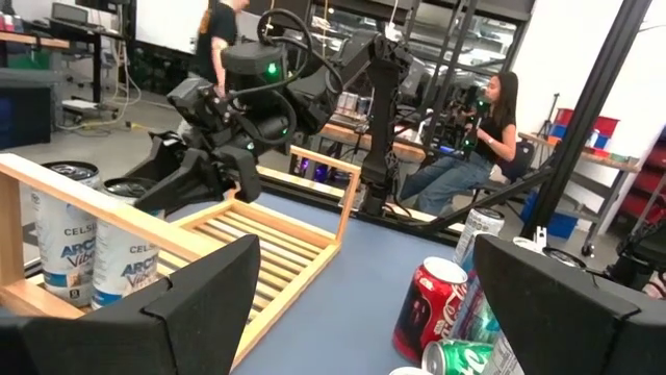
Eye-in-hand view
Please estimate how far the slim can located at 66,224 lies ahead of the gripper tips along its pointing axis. 19.6cm
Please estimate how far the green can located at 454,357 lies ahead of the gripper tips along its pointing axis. 19.1cm
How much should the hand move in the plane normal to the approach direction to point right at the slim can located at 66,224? left 27.4cm, down 8.7cm
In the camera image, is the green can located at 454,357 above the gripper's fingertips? no
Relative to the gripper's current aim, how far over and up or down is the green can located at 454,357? right 12.0cm, down 24.7cm
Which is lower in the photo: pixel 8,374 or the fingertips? pixel 8,374
